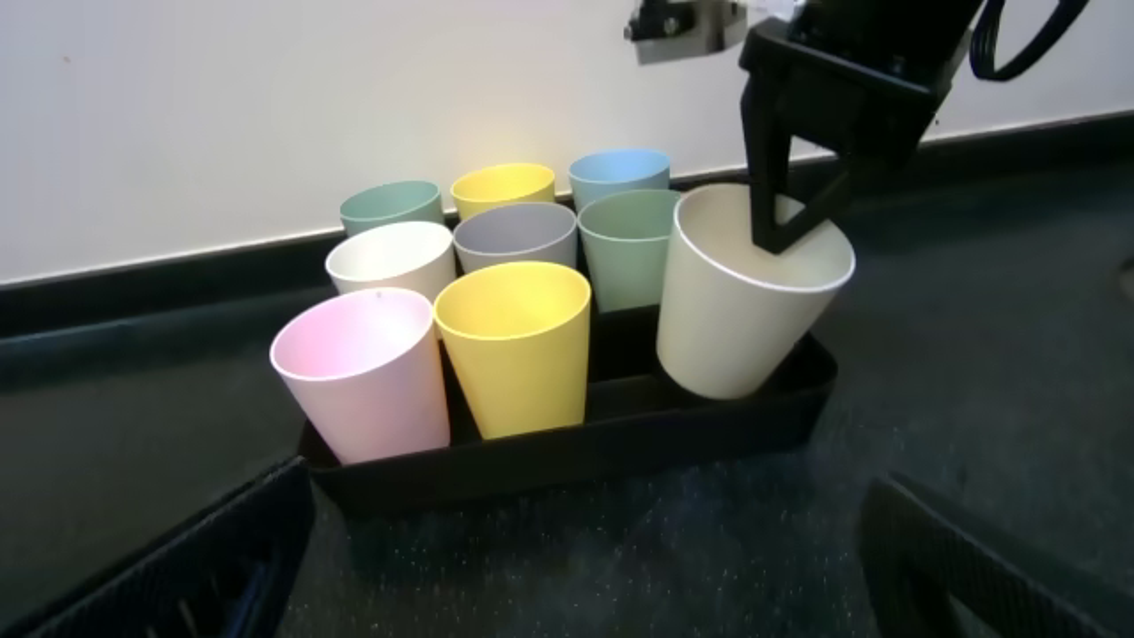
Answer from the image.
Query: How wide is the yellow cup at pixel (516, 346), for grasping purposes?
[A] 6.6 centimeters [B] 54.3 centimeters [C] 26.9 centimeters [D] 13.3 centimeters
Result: A
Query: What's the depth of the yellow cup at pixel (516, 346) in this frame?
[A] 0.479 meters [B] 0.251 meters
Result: B
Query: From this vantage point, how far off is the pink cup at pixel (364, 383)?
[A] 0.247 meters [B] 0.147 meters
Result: A
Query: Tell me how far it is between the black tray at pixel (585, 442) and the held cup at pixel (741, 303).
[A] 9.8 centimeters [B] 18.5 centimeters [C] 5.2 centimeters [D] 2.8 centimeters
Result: A
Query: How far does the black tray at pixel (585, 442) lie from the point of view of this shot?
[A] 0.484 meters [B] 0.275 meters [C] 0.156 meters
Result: B
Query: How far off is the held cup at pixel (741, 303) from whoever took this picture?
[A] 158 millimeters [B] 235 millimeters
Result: B
